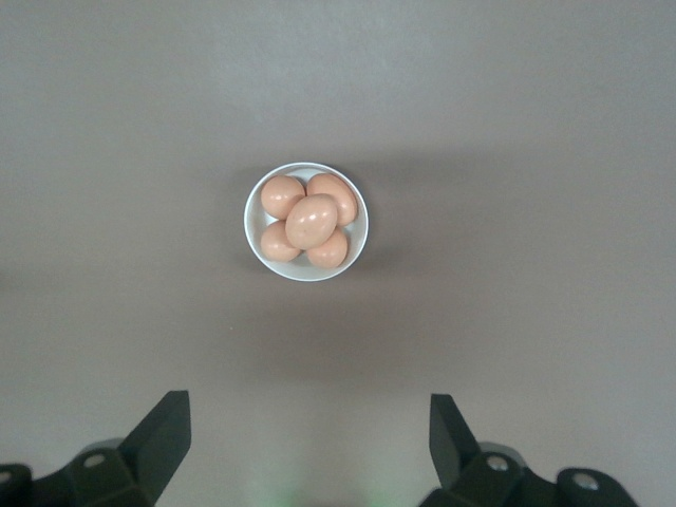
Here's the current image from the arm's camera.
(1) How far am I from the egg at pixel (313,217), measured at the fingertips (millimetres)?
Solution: 223
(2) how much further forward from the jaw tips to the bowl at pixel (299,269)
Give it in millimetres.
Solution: 259
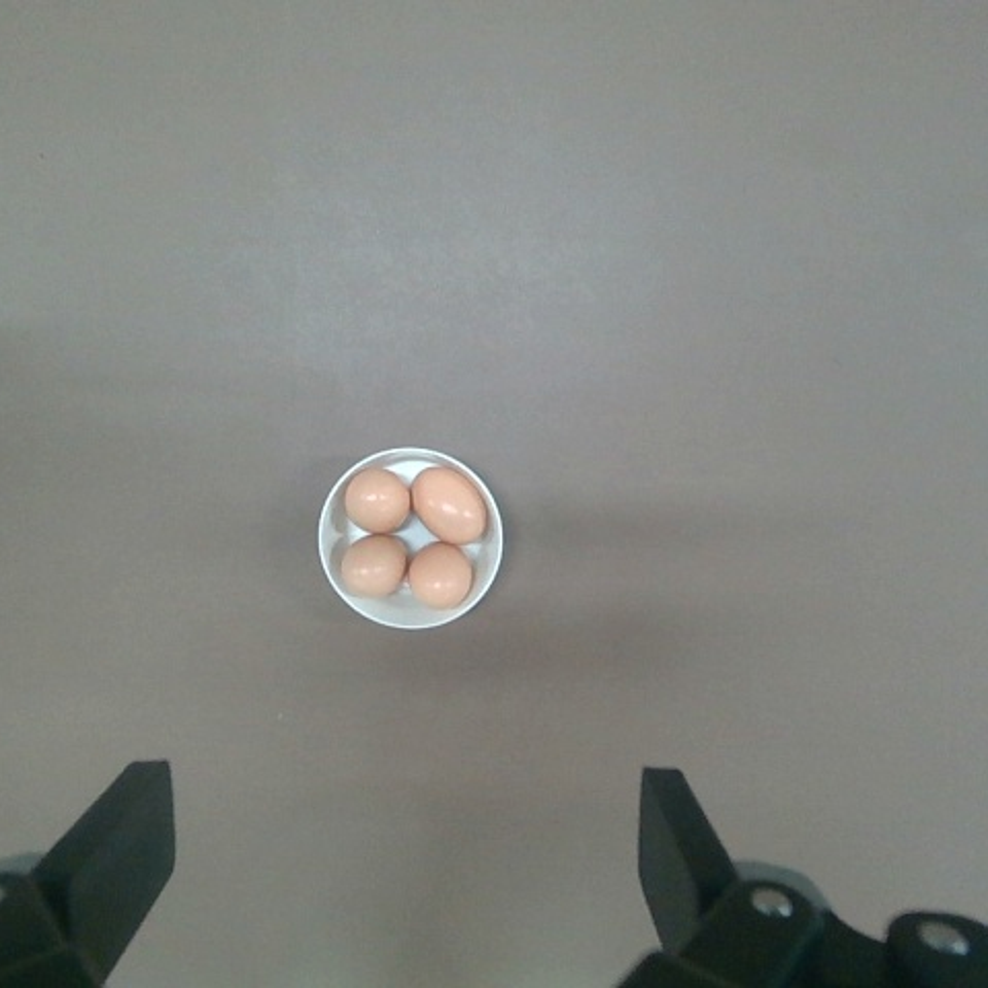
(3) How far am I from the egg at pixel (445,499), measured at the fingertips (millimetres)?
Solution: 353
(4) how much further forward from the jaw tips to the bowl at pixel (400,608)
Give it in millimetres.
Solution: 362
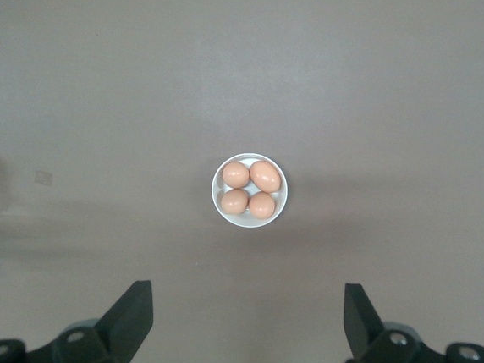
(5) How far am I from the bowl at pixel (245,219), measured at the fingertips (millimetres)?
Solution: 367
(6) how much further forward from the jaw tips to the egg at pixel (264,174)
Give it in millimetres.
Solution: 353
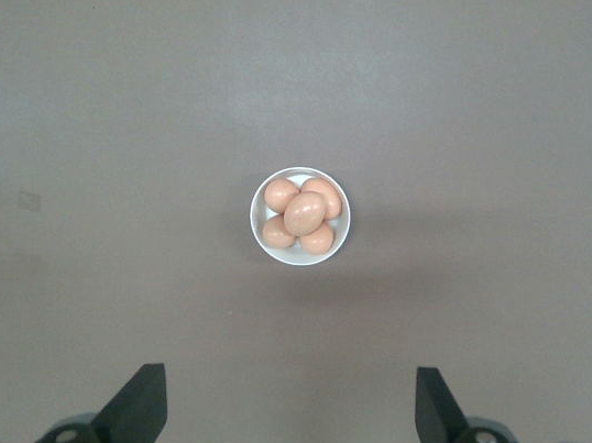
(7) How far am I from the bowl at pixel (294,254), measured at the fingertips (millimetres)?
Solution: 363
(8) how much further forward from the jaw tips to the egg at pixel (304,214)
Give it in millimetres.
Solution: 327
